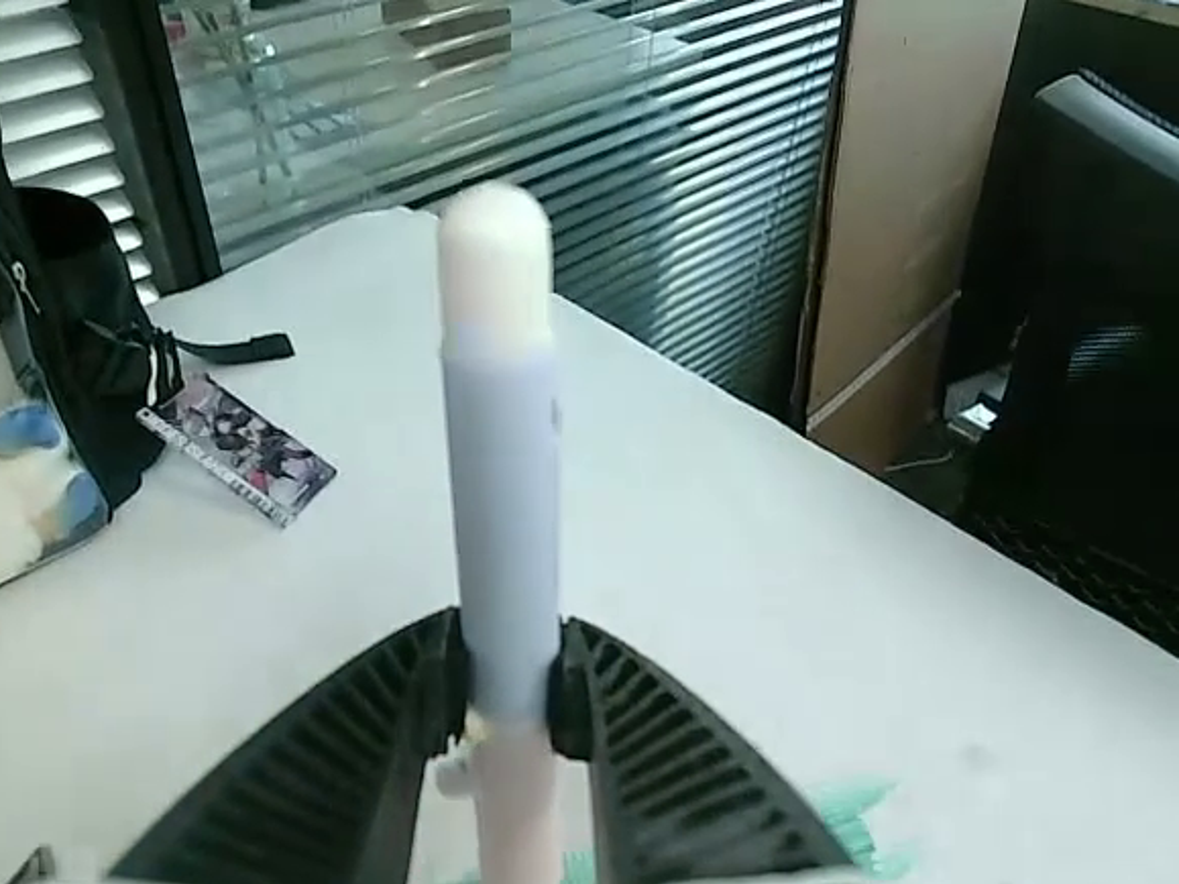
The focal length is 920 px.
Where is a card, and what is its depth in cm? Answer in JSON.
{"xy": [243, 436], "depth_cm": 51.8}
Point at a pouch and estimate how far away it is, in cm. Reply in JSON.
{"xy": [862, 834], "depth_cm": 38.2}
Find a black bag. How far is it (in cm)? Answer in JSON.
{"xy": [19, 306], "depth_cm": 41.9}
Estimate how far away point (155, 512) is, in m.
0.513
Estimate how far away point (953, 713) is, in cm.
42.4
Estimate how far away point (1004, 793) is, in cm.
39.7
